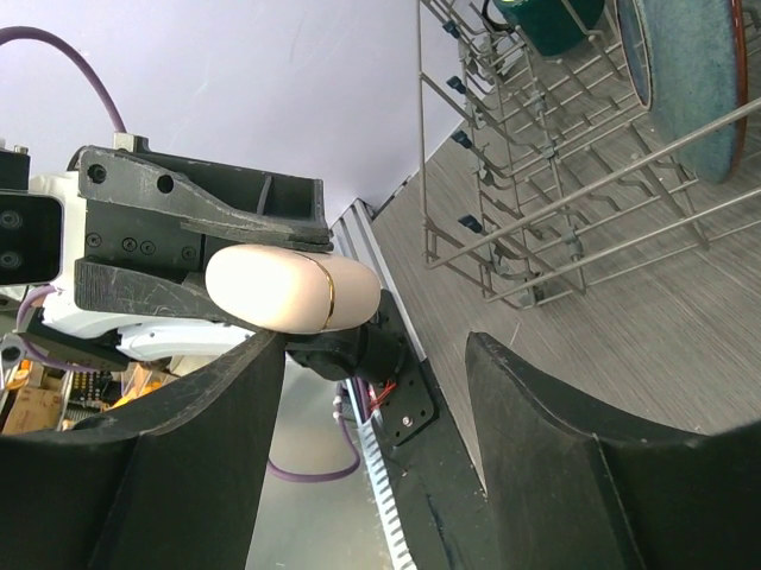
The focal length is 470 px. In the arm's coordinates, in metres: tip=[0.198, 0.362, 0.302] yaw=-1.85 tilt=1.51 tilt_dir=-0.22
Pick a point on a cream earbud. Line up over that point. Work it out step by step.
Cream earbud: at (278, 290)
Where the gripper would land: (373, 340)
Gap right in the picture: about 0.003 m
Gap up in the picture: about 0.000 m
Picture right, in the arm's axes = (cos(yaw), sin(yaw)) = (cos(-1.85), sin(-1.85)) = (-0.276, -0.961)
Picture up, in the arm's axes = (-sin(yaw), cos(yaw)) = (0.961, -0.276)
Move = gap right * picture right + gap up * picture up = 0.003 * (-0.276, -0.961) + 0.000 * (0.961, -0.276) = (-0.001, -0.003) m
Target = tip + move = (0.198, 0.362) + (-0.001, -0.003) = (0.197, 0.359) m
Length of the move = sqrt((-0.001)^2 + (-0.003)^2) = 0.003 m
Lined up to begin with (within 0.02 m)? 0.003 < 0.02, so yes
